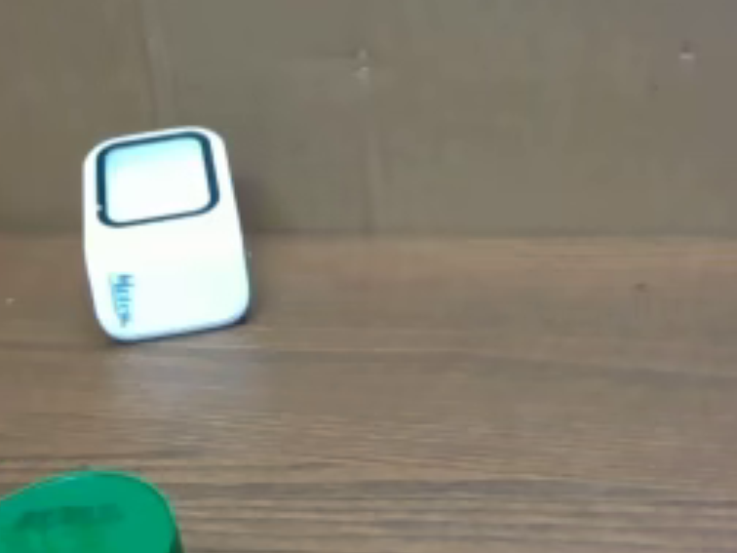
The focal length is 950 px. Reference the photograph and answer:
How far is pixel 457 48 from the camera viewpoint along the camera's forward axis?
594mm

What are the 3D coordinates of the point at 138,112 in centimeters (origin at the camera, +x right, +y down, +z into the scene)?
(-16.4, -11.6, 66.2)

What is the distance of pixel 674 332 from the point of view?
0.512 m

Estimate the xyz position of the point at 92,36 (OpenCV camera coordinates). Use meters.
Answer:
(-0.193, -0.167, 0.645)

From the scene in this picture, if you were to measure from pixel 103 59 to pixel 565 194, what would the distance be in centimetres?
32.7

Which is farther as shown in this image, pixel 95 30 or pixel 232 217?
pixel 95 30

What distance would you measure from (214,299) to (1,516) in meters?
0.274

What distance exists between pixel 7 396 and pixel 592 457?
30.3 centimetres

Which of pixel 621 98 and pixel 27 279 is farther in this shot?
pixel 27 279

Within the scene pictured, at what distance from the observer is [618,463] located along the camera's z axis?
41.5 cm

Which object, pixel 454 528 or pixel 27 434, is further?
pixel 27 434

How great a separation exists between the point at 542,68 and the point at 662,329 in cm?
17.7

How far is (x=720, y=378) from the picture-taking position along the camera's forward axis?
0.469 m

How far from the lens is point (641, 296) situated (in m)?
0.548

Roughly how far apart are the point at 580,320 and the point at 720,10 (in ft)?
0.634

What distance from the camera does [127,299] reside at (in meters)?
0.532

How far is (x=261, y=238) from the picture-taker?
0.675m

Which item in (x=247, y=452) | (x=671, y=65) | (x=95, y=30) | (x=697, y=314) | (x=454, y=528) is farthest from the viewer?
(x=95, y=30)

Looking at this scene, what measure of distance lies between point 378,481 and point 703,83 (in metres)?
0.319

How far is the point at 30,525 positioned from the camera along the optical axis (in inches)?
10.69

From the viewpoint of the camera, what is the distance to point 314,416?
46.3 centimetres

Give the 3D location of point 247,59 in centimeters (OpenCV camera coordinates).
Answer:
(-8.2, -14.4, 62.7)

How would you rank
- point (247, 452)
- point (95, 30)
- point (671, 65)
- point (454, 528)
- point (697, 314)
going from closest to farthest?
point (454, 528) → point (247, 452) → point (697, 314) → point (671, 65) → point (95, 30)
